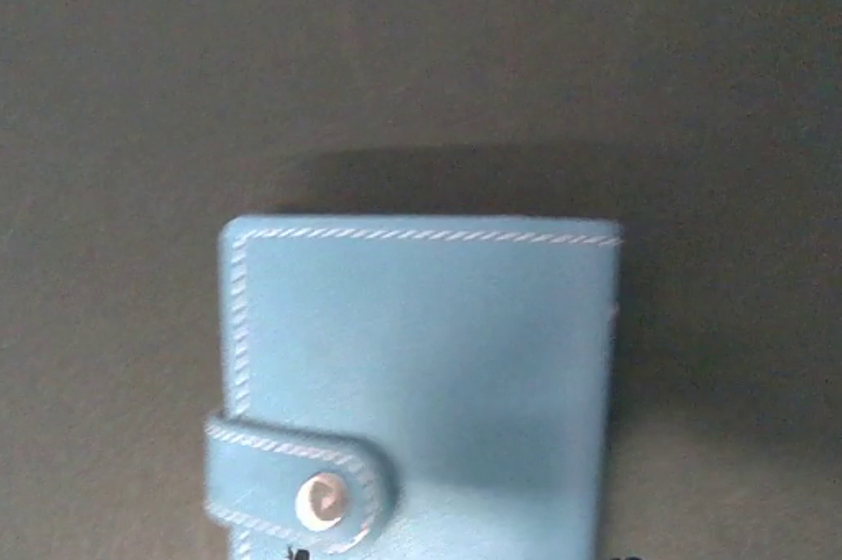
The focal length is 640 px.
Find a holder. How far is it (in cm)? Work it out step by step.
Pixel: (421, 383)
Endpoints: (205, 467), (601, 496)
Size in pixels = sqrt((601 - 205)**2 + (496 - 467)**2) = 397 px
True size ~ 7.9 cm
Distance = focal length * true size / size in pixels = 640 * 7.9 / 397 = 12.7 cm
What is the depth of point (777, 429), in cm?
12.1
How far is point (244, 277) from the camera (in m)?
0.12
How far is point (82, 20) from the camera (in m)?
0.15
